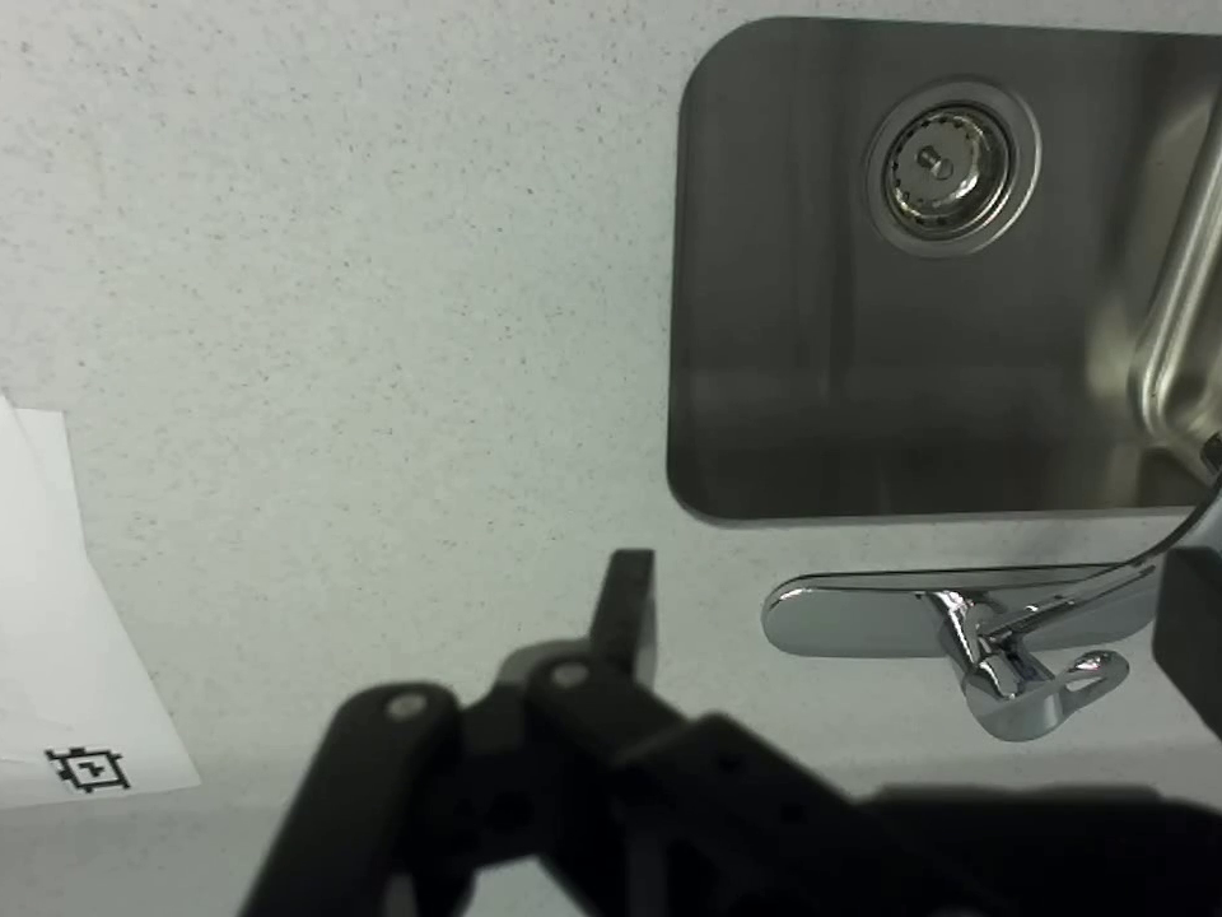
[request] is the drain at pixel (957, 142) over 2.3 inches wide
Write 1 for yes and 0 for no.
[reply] 1
